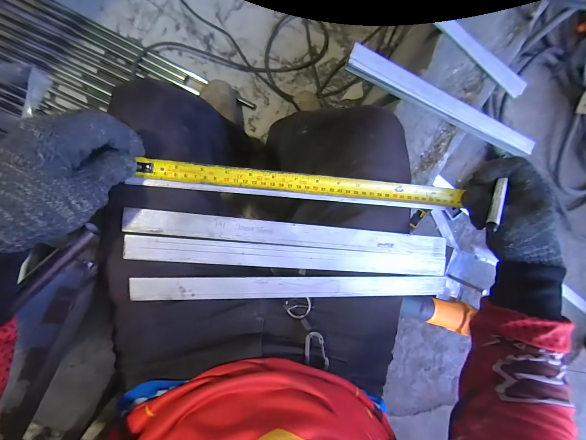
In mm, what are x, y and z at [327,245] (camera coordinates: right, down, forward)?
(40, 30, 321)

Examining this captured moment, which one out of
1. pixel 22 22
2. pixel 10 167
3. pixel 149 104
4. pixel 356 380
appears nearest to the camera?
pixel 10 167

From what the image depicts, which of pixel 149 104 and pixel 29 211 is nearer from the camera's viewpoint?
pixel 29 211

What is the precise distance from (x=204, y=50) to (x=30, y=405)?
815mm

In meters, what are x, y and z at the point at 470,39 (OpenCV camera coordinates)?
(0.315, -0.319, 0.480)

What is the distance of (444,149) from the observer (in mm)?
503

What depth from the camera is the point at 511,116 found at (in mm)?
632

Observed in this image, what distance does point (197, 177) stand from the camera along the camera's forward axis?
0.953 ft

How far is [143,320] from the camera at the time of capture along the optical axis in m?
0.29

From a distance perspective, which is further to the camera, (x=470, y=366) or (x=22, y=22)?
(x=22, y=22)

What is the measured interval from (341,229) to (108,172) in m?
0.24

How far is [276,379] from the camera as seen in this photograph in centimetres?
26.8

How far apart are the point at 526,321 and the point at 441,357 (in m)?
0.45

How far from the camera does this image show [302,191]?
310 millimetres

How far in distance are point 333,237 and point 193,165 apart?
0.18m

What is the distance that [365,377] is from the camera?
1.114 ft

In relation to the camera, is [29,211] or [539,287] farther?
[539,287]

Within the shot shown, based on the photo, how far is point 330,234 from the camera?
0.32 m

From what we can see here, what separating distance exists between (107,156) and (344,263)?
10.56 inches

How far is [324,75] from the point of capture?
814 millimetres

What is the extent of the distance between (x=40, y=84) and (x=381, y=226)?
2.930 feet

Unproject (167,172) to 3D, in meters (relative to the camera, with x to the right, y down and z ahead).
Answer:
(-0.132, -0.050, 0.285)

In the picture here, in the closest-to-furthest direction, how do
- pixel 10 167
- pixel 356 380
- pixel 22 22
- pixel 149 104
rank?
pixel 10 167 → pixel 149 104 → pixel 356 380 → pixel 22 22
